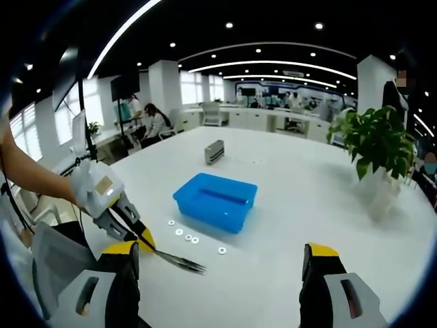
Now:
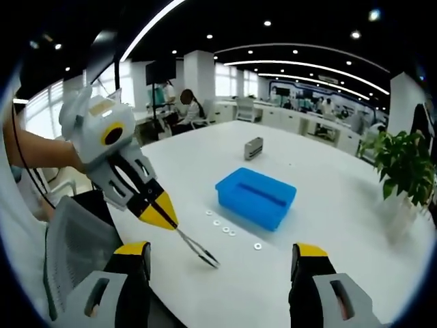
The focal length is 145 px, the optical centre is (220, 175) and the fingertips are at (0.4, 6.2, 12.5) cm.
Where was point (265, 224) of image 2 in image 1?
[227, 227]
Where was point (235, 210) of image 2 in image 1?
[197, 217]
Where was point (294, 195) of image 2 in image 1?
[255, 192]
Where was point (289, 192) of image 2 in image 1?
[249, 190]
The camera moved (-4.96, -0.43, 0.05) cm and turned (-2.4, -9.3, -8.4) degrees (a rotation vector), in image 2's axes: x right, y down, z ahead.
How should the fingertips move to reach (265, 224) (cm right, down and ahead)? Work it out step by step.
In image 1: (227, 227)
Lens distortion: too large to triangulate
Depth ~ 28.0 cm
Right of the camera ~ 9.4 cm
Down from the camera ~ 10.3 cm
Offset = (right, down, depth) - fingertips = (9.4, 10.3, 28.0) - (0.4, 6.2, 12.5) = (9.0, 4.1, 15.5) cm
Would closing now pinch that exact spot? no
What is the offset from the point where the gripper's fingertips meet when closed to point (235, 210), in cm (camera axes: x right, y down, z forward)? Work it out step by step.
In image 1: (197, 217)
Lens distortion: too large to triangulate
Depth ~ 32.4 cm
Right of the camera ~ 3.6 cm
Down from the camera ~ 8.2 cm
Offset = (right, down, depth) - fingertips = (3.6, 8.2, 32.4) - (0.4, 6.2, 12.5) = (3.2, 2.0, 19.9) cm
Would closing now pinch that exact spot? no
